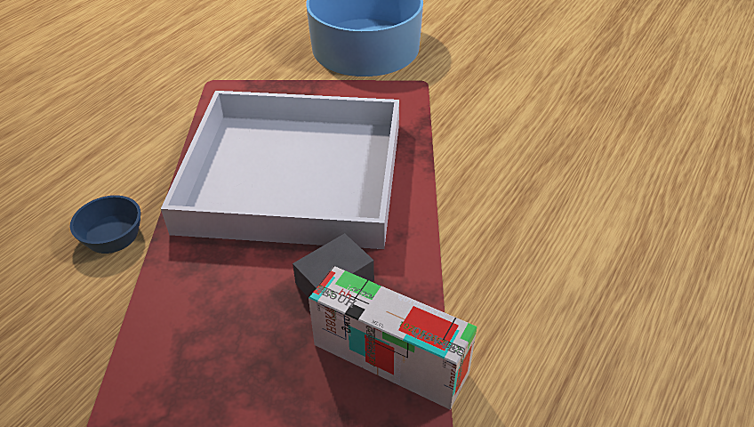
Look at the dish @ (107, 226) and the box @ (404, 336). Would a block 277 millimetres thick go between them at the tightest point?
no
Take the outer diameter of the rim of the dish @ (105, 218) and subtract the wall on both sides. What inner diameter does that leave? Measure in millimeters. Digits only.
49
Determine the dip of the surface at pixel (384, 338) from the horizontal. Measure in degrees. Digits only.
90
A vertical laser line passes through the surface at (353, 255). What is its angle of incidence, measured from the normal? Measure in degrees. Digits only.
0
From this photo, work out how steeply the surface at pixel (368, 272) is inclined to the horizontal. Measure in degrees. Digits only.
90
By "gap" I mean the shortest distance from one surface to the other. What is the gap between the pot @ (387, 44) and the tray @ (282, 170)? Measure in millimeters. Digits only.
79
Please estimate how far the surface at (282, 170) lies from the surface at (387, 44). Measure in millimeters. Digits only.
184
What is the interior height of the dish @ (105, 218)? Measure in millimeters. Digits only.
15
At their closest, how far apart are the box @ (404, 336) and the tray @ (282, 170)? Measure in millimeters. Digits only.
65
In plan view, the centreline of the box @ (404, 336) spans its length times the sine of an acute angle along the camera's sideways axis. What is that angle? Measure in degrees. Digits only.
61
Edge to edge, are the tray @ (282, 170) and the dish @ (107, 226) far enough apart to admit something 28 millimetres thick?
no
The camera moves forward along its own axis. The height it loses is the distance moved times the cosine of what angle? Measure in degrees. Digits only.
45
